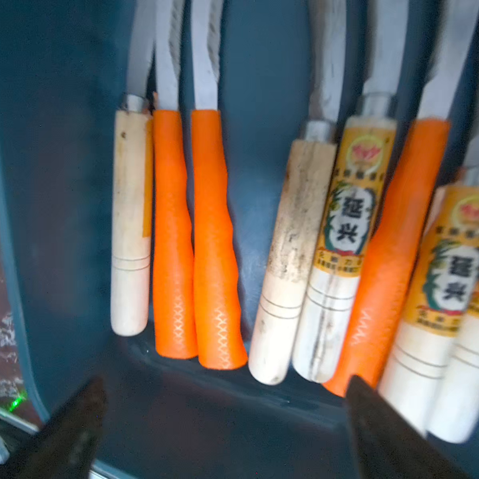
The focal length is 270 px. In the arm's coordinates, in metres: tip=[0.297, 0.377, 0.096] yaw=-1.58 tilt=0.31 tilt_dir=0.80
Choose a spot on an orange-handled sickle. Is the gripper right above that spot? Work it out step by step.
Orange-handled sickle: at (215, 268)
Where the gripper would land: (255, 288)
Error right in the picture ~ -0.022 m
Error up in the picture ~ 0.016 m
Picture right, in the arm's axes = (cos(yaw), sin(yaw)) = (cos(-1.58), sin(-1.58)) = (-0.009, -1.000)
Picture up, in the arm's axes = (-sin(yaw), cos(yaw)) = (1.000, -0.009)
Move = error right * picture right + error up * picture up = -0.022 * (-0.009, -1.000) + 0.016 * (1.000, -0.009) = (0.016, 0.022) m
New position = tip + move = (0.297, 0.377) + (0.016, 0.022) = (0.313, 0.399) m
Length of the move = sqrt(0.016**2 + 0.022**2) = 0.027 m
Lined up (within 0.02 m)? 0.027 >= 0.02, so no
